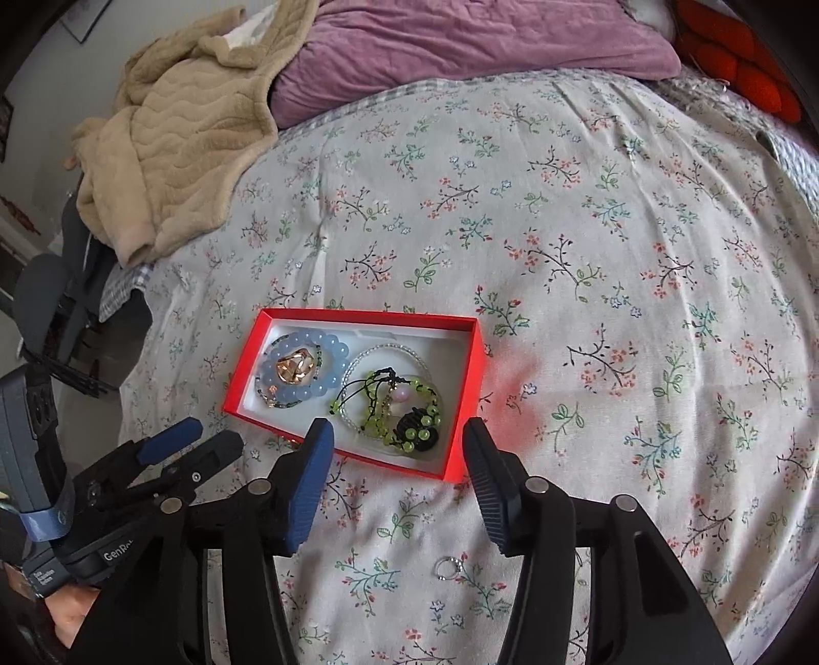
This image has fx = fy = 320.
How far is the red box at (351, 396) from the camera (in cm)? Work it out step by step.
Real size ~ 9.5 cm
Endpoints: (340, 453), (369, 311)
Size in the image = sqrt((369 - 340)**2 + (453 - 311)**2) = 145 px
Distance = focal length * real size / size in the image = 320 * 9.5 / 145 = 21.0 cm
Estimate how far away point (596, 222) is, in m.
0.217
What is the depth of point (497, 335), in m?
0.225
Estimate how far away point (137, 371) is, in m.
0.471
